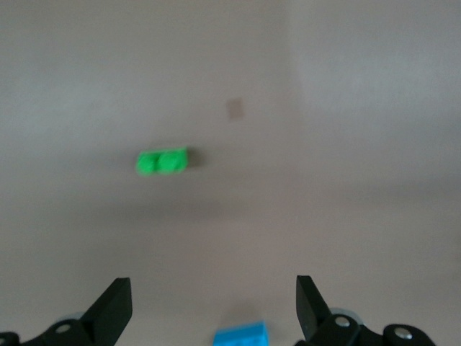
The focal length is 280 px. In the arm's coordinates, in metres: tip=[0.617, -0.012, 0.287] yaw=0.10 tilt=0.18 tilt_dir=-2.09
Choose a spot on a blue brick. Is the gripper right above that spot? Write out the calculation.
Blue brick: pixel (252, 334)
Going straight down, the gripper lands at: (245, 173)
Offset right in the picture ~ 0.012 m
Offset up in the picture ~ -0.281 m
Picture right, in the arm's axes = (cos(yaw), sin(yaw)) = (cos(0.10), sin(0.10)) = (0.995, 0.100)
Picture up, in the arm's axes = (-sin(yaw), cos(yaw)) = (-0.100, 0.995)
Move = offset right * picture right + offset up * picture up = 0.012 * (0.995, 0.100) + (-0.281) * (-0.100, 0.995) = (0.040, -0.278) m
New position = tip + move = (0.617, -0.012) + (0.040, -0.278) = (0.657, -0.290) m
Distance to move = sqrt(0.040**2 + (-0.278)**2) = 0.281 m
Lined up (within 0.02 m)? 0.281 >= 0.02, so no
